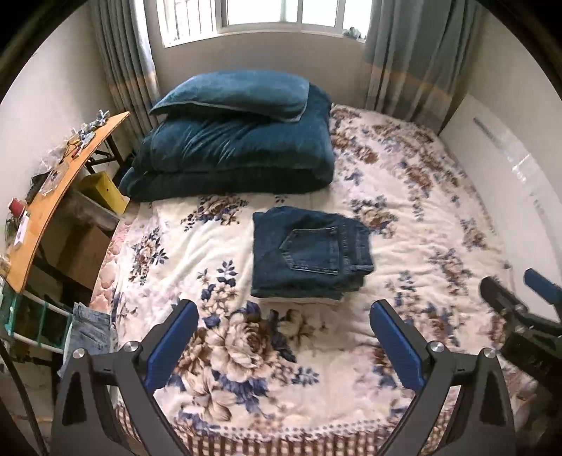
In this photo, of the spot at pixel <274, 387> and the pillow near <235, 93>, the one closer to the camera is the spot at pixel <274, 387>.
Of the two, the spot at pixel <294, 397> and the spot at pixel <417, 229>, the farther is the spot at pixel <417, 229>.
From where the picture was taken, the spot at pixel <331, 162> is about 70 cm away.
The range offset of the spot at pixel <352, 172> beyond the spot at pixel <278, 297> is 30 cm.
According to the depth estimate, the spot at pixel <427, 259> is 63 cm from the camera.
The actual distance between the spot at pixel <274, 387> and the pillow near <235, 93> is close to 93 cm.
